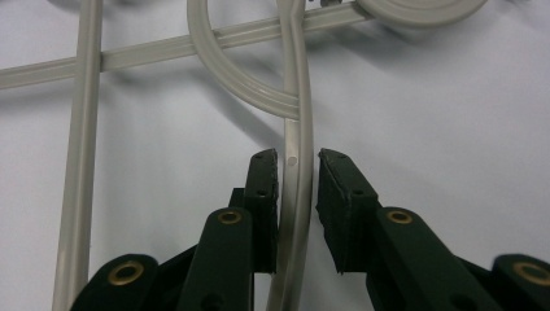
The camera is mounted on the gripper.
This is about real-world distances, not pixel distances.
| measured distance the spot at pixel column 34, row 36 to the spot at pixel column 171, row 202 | 139 mm |
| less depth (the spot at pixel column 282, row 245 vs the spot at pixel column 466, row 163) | The spot at pixel column 282, row 245 |
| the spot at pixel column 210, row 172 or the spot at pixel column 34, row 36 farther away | The spot at pixel column 34, row 36 |
